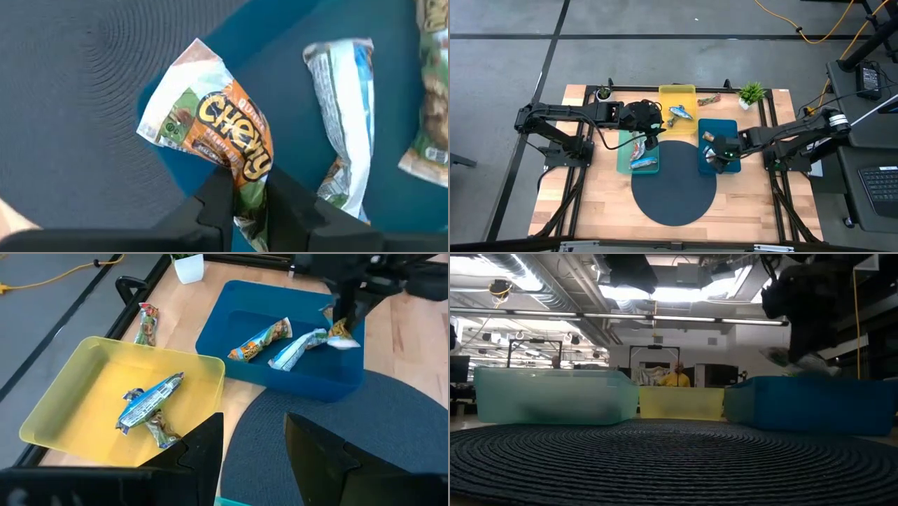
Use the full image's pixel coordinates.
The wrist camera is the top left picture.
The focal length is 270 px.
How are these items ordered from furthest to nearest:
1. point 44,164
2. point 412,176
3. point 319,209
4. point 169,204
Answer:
point 44,164 → point 169,204 → point 412,176 → point 319,209

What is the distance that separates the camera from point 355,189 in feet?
0.514

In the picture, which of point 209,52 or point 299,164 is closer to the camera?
point 209,52

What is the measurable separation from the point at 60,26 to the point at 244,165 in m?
0.259

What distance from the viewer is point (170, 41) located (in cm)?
22.2

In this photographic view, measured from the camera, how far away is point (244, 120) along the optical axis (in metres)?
0.092

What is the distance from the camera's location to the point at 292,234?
0.071 m

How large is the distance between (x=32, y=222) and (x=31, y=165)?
0.199 ft

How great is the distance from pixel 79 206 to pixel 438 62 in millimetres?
304

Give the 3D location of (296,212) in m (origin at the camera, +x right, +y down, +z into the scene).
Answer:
(0.018, 0.022, 0.067)

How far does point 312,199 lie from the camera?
2.73 inches

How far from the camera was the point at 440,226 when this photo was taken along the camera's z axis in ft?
0.554

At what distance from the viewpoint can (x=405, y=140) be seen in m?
0.172

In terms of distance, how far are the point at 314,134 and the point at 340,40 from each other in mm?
67

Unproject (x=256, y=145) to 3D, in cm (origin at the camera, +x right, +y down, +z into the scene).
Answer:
(1.1, 0.7, 9.2)

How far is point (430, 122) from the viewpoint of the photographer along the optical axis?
0.151 m

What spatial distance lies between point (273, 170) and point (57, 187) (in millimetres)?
258

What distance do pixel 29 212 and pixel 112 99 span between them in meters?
0.160

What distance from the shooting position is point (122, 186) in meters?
0.243

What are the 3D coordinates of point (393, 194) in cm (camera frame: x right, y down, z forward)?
(11.2, 4.5, 17.6)

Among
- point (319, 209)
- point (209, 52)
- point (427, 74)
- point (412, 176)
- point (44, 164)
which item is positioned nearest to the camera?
point (319, 209)

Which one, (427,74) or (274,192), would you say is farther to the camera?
(427,74)

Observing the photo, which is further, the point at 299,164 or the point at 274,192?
the point at 299,164
